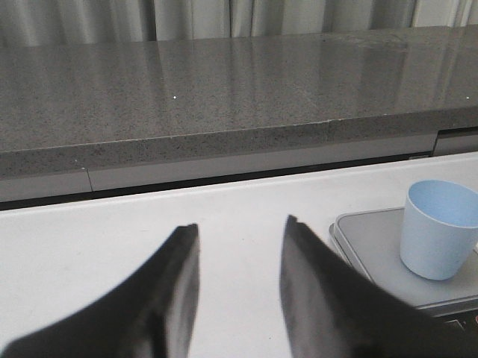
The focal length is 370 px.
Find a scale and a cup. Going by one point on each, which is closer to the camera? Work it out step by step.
Scale: pixel (366, 238), depth ≈ 43.1 cm
Cup: pixel (438, 239), depth ≈ 34.2 cm
Depths: 34.2 < 43.1
Closer: cup
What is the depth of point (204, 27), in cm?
107.9
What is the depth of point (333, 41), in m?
1.062
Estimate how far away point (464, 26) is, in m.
1.241
